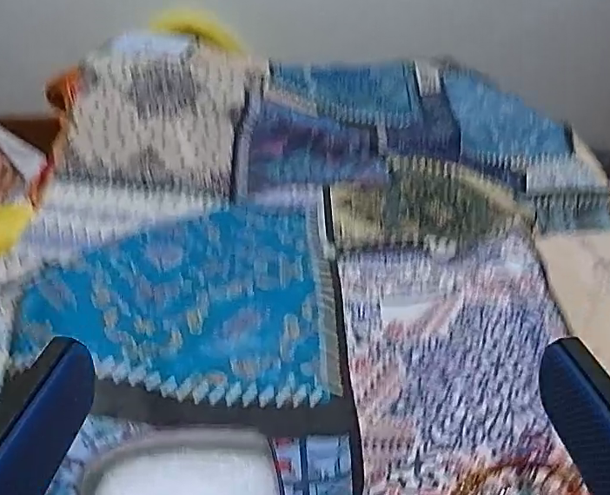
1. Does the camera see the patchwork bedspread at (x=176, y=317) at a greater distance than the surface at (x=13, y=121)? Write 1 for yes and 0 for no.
0
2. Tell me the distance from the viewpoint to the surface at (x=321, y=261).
42.4 centimetres.
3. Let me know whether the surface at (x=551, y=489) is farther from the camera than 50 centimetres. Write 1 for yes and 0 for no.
0
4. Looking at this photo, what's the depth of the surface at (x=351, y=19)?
143.9 centimetres.
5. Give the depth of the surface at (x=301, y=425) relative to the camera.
30.3 centimetres.
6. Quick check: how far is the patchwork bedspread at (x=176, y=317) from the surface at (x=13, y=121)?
77.0 centimetres.
